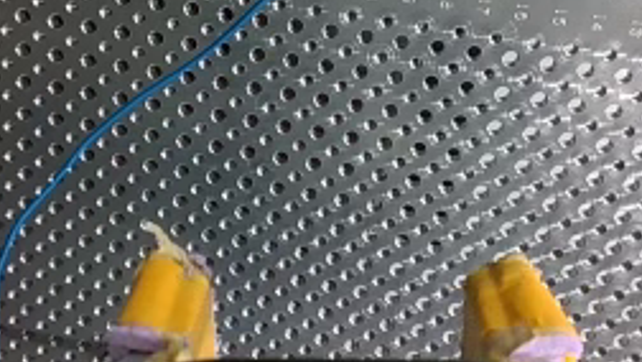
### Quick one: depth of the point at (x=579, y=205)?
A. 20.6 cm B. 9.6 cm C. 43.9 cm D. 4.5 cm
C

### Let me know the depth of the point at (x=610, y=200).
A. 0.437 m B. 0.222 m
A

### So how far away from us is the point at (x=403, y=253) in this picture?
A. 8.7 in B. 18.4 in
B

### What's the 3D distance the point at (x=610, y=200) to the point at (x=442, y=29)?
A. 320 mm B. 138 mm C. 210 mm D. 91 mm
B

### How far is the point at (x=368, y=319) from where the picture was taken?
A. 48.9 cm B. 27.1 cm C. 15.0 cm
A

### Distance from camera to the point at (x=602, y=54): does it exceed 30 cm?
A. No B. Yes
B

